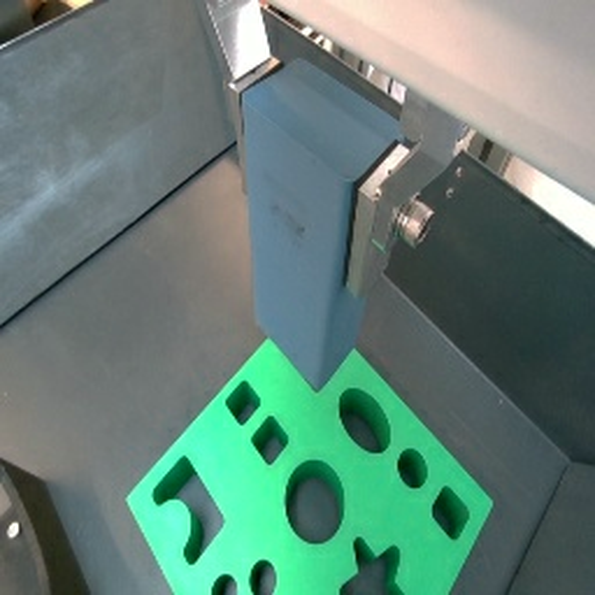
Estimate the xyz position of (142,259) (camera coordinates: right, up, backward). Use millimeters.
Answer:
(-202, 39, -493)

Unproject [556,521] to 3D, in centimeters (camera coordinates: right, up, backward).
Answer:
(25.0, -15.9, -33.9)

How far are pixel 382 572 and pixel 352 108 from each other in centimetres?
32.3

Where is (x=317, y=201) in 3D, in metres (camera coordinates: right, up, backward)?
(0.009, 0.024, -0.122)

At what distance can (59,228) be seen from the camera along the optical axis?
18.54 inches

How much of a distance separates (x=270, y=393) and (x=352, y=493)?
0.336 ft

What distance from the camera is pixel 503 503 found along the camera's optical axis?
14.18 inches

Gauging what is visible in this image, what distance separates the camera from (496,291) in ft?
1.177

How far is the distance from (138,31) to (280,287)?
458 mm

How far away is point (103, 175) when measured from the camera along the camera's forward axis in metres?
0.492

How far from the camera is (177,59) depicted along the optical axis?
0.521 metres

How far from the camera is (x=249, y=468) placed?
0.330 m

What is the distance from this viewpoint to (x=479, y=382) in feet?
1.356

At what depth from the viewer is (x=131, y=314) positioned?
45.6 cm

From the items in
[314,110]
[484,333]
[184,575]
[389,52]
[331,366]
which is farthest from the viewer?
[484,333]

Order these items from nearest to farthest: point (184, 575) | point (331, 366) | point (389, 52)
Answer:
point (389, 52) → point (331, 366) → point (184, 575)

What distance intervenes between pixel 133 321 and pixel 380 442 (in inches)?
12.33

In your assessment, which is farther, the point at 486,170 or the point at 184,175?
the point at 184,175

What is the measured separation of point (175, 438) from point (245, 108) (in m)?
0.329

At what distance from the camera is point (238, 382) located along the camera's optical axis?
365 mm

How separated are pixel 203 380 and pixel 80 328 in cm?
17.0

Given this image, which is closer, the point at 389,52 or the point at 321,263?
the point at 389,52

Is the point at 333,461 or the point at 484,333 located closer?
the point at 333,461
